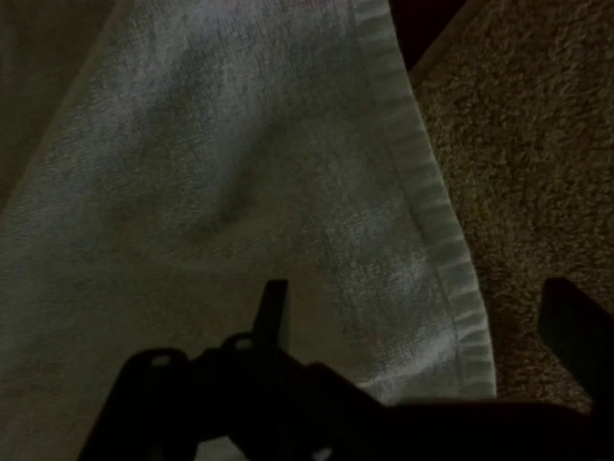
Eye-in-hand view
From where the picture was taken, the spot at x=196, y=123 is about 20.7 cm away.
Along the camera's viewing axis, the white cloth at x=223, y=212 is 21.9 cm out.
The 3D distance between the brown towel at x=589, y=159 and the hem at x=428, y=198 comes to 7.4 cm.
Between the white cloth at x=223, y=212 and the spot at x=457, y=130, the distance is 11.3 cm.
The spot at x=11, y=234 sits 23.4 cm from the camera.
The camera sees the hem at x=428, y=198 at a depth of 20.7 cm.
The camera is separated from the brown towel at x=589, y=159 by 20.5 cm.
